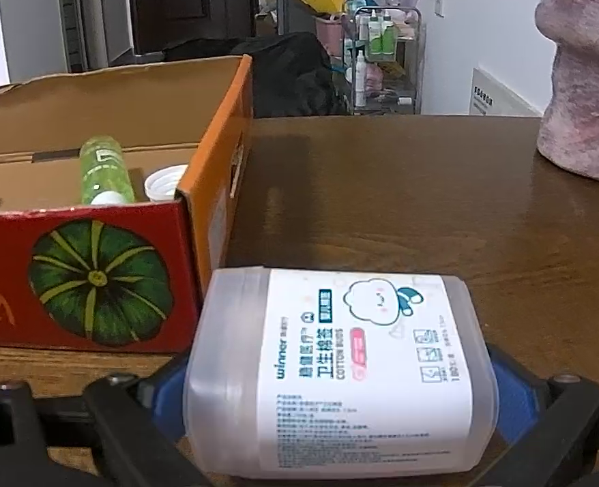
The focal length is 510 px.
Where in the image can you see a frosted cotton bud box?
(343, 367)

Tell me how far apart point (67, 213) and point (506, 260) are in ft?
0.675

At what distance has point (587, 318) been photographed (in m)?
0.205

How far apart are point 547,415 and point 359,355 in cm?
5.3

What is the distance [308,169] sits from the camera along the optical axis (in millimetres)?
346

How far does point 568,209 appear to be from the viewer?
0.290 metres

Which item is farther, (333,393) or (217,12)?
(217,12)

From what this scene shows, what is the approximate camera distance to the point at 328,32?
2.353m

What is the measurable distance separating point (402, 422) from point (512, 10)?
3.787ft

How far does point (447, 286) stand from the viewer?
0.142m

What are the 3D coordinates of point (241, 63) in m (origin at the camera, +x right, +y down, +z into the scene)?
(-0.041, -0.122, 0.330)

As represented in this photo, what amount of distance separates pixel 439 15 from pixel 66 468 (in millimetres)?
1736

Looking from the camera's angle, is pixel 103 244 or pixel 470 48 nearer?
pixel 103 244

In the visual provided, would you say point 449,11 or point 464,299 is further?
point 449,11

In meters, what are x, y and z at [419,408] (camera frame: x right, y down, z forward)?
(0.027, 0.038, 0.111)

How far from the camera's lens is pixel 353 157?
360 millimetres

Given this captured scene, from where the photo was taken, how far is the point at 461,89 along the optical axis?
138.3 cm

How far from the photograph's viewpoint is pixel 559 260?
24.5 centimetres
